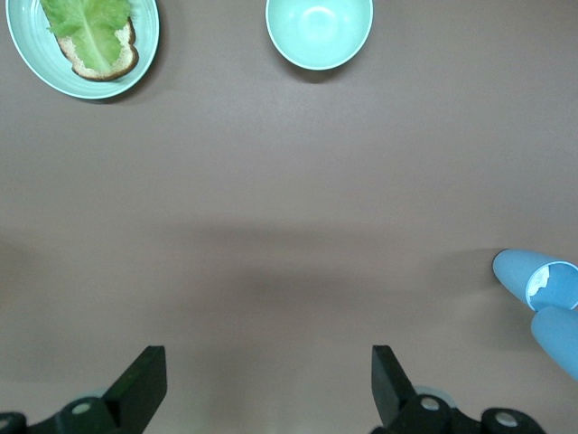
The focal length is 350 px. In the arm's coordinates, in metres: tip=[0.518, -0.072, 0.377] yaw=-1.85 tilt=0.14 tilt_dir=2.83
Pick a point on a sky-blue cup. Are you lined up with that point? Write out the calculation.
Sky-blue cup: pixel (528, 276)
Going straight down, the gripper lands at: (285, 204)
Offset right in the picture ≈ 0.325 m
Offset up in the picture ≈ -0.087 m
Picture right, in the arm's axes = (cos(yaw), sin(yaw)) = (cos(-1.85), sin(-1.85)) = (-0.276, -0.961)
Picture up, in the arm's axes = (-sin(yaw), cos(yaw)) = (0.961, -0.276)
Move = offset right * picture right + offset up * picture up = 0.325 * (-0.276, -0.961) + (-0.087) * (0.961, -0.276) = (-0.173, -0.288) m
Goal = tip + move = (0.518, -0.072) + (-0.173, -0.288) = (0.345, -0.360) m
Distance to move = sqrt((-0.173)^2 + (-0.288)^2) = 0.336 m
Lined up (within 0.02 m)? 0.336 >= 0.02, so no
